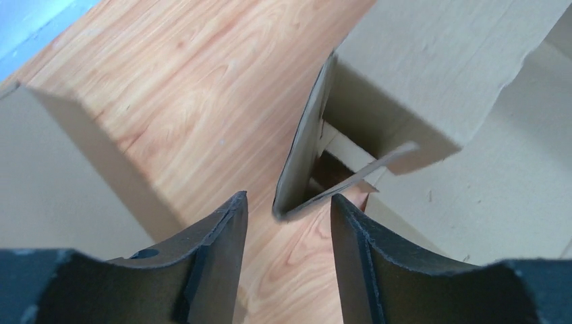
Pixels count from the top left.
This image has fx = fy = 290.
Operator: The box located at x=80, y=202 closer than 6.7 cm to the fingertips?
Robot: No.
